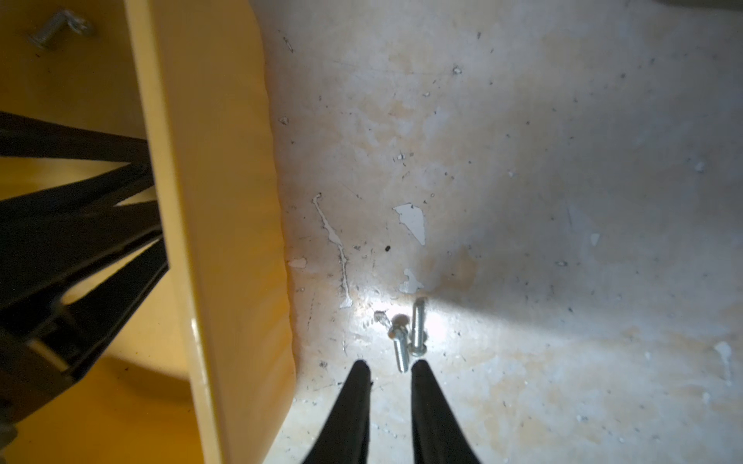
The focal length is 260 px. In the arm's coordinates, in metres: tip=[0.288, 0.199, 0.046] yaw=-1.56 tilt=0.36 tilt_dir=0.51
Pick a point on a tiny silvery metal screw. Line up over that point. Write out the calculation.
Tiny silvery metal screw: pixel (398, 334)
Spot straight below the gripper: (397, 325)
Error right in the picture ~ 0.000 m
Error up in the picture ~ -0.004 m
Picture right, in the arm's axes = (cos(yaw), sin(yaw)) = (cos(-1.56), sin(-1.56)) = (0.011, -1.000)
Picture up, in the arm's axes = (-sin(yaw), cos(yaw)) = (1.000, 0.011)
Move = error right * picture right + error up * picture up = 0.000 * (0.011, -1.000) + (-0.004) * (1.000, 0.011) = (-0.004, 0.000) m
Target = tip + move = (0.288, 0.199) + (-0.004, 0.000) = (0.284, 0.199) m
Length of the move = sqrt((-0.004)**2 + 0.000**2) = 0.004 m
Lined up already (within 0.02 m)? 0.004 < 0.02, so yes
